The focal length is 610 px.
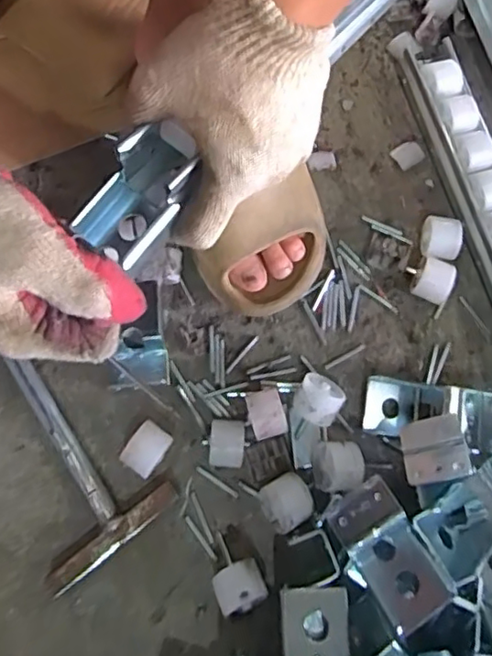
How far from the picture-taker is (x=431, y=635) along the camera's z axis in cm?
45.2

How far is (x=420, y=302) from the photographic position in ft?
1.683

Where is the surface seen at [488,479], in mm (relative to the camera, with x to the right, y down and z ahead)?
(169, 102, 444)

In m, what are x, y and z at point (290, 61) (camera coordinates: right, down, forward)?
(0.023, -0.134, 0.289)

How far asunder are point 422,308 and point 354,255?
2.84 inches

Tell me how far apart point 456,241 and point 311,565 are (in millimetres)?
271

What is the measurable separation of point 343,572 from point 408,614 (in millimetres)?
48

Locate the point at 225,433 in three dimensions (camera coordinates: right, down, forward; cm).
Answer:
(-1.5, 7.7, 48.3)

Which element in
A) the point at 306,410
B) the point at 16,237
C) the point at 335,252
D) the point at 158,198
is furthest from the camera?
the point at 335,252

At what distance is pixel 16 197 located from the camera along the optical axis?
28.1 cm

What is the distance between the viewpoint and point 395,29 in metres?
0.545

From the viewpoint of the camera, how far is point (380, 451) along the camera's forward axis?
1.636 feet

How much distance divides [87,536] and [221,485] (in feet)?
0.338

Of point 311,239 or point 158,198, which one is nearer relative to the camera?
point 158,198

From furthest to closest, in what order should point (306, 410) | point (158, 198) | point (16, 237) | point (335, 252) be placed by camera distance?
point (335, 252) → point (306, 410) → point (158, 198) → point (16, 237)

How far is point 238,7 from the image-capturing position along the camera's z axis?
10.70 inches

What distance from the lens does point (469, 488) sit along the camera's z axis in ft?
1.475

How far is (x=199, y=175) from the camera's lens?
0.318m

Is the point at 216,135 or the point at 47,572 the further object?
the point at 47,572

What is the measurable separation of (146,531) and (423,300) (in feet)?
0.932

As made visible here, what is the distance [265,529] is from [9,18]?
18.86 inches

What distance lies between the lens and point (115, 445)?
1.623ft
